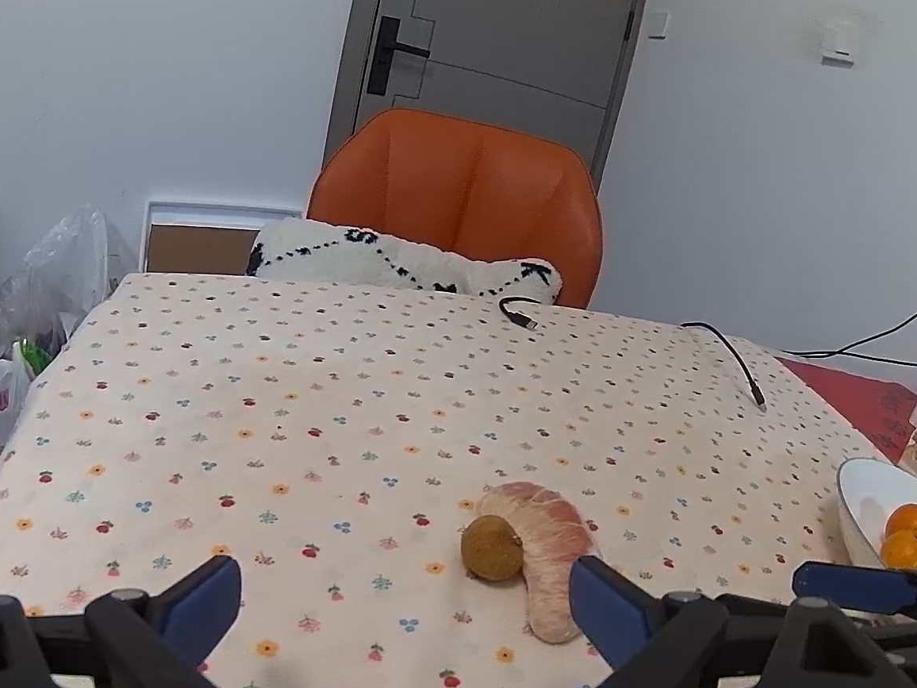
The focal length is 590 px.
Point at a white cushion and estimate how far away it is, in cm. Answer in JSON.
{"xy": [400, 262], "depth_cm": 87.0}
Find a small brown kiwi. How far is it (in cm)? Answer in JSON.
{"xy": [489, 545], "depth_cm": 23.9}
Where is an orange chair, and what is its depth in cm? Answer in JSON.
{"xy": [462, 195], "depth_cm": 95.1}
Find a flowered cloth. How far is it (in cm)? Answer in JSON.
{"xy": [273, 401], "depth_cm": 33.4}
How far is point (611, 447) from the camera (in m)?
0.368
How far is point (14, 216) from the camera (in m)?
1.385
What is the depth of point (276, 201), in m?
1.604
